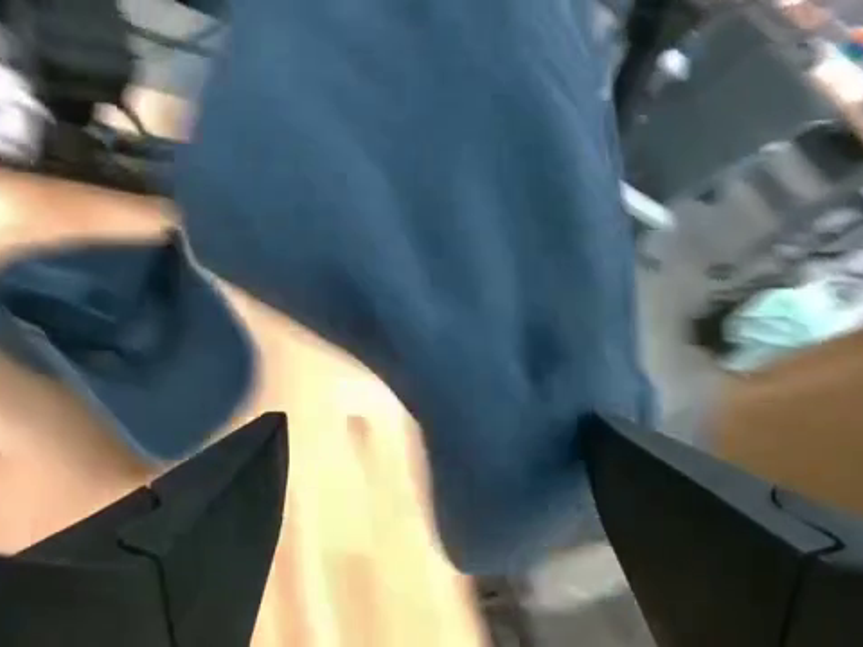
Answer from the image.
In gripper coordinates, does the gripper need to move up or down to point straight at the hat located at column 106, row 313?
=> down
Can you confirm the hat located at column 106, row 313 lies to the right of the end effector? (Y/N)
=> N
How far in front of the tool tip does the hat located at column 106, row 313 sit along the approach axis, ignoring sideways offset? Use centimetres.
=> 34.9
